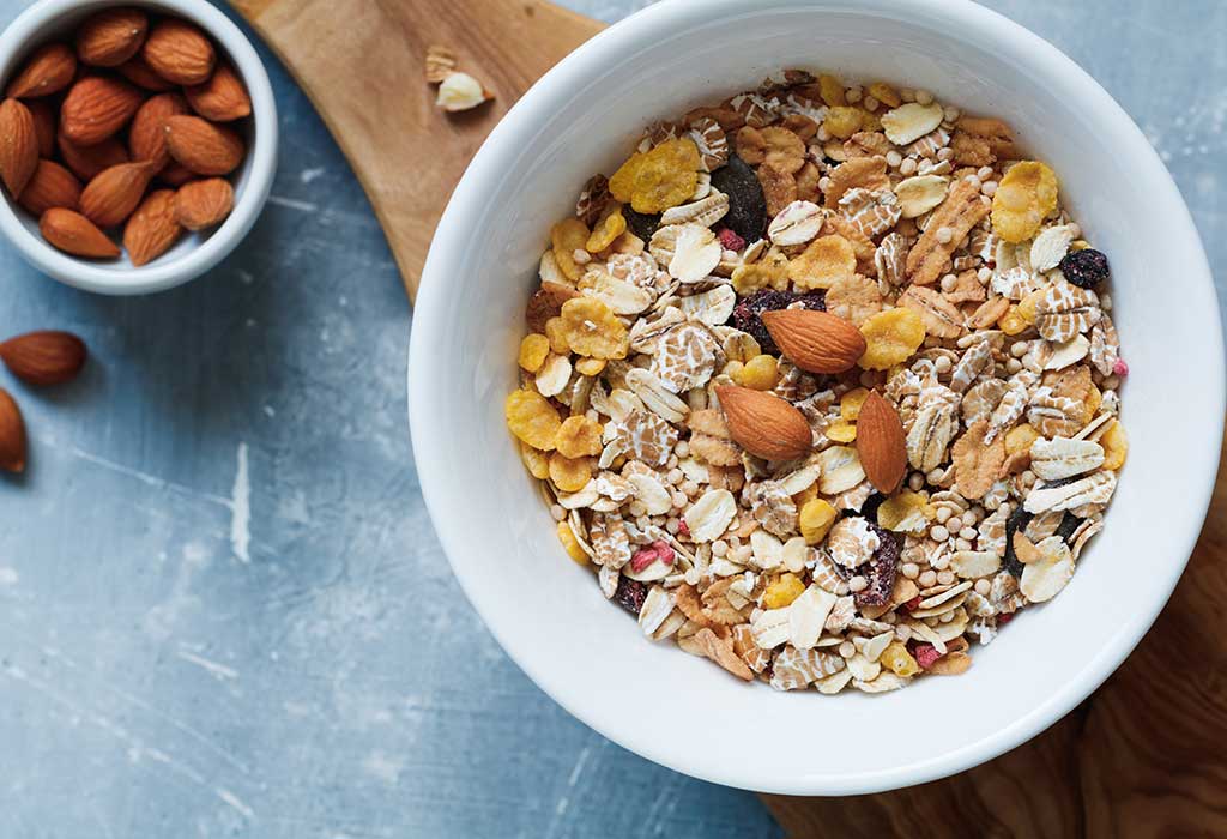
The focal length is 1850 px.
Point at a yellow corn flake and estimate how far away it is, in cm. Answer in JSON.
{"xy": [658, 176], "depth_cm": 40.8}
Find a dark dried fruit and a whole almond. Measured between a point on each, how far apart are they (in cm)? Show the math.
Dark dried fruit: pixel (771, 305), depth ≈ 40.5 cm
Whole almond: pixel (815, 338), depth ≈ 39.2 cm
Difference across the image ≈ 1.2 cm
Depth difference = 40.5 - 39.2 = 1.3 cm
Distance = √(difference across the image² + depth difference²) = √(1.2² + 1.3²) = 1.8 cm
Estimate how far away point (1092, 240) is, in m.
0.401
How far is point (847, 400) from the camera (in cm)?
40.4
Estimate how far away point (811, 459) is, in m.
0.403
